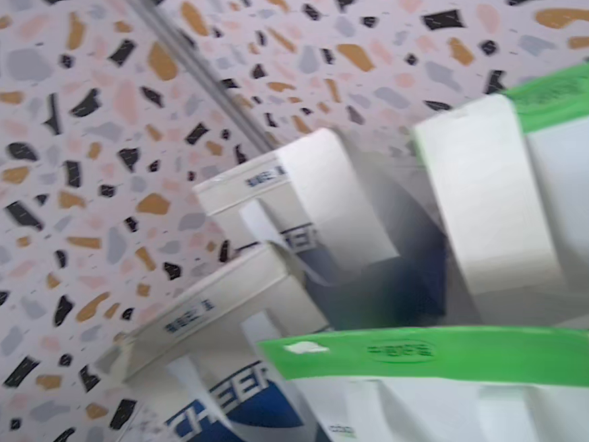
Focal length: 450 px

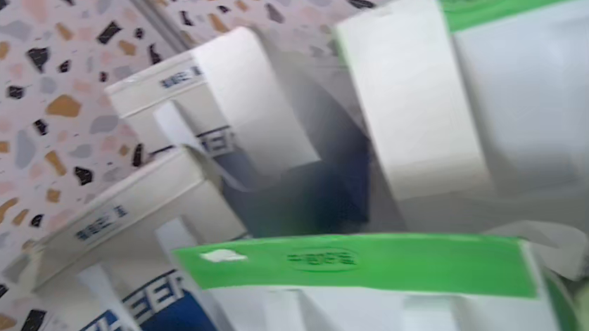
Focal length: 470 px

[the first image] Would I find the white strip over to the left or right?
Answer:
right
